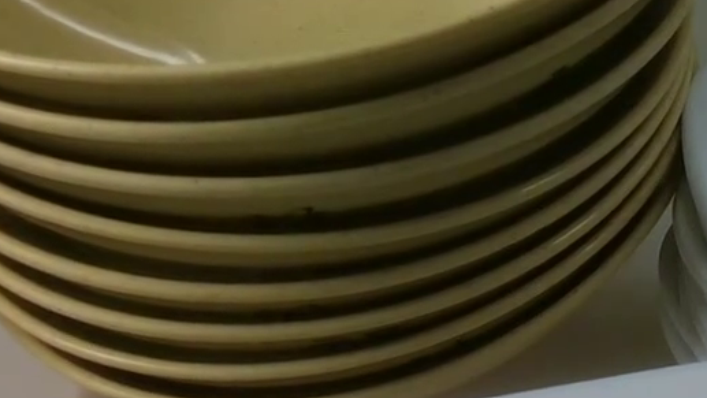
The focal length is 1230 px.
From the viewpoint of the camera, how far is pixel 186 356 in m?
0.30

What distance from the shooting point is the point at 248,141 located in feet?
0.80

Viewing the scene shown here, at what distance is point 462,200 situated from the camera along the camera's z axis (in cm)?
27.0

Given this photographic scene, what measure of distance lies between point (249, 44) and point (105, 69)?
0.14m

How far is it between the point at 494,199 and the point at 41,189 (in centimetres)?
9.5

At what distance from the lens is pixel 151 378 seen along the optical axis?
1.024 ft

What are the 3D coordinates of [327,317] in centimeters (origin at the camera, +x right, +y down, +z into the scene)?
(-0.6, 2.7, 28.2)

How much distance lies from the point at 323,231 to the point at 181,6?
5.53 inches

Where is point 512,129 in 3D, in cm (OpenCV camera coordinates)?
(3.3, -1.5, 25.8)

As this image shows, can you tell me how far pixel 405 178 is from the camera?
0.831 feet

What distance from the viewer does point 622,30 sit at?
271 mm

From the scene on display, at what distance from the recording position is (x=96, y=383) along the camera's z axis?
316 millimetres

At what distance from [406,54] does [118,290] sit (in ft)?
0.29

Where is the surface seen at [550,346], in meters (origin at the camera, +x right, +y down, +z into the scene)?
(0.060, 0.046, 0.379)

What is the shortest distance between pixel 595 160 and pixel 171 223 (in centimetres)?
9.8

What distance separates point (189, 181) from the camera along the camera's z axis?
25.2cm

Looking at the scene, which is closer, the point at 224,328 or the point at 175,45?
the point at 224,328

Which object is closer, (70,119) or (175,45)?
(70,119)

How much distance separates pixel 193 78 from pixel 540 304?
11.4 cm

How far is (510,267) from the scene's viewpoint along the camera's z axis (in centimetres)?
28.4
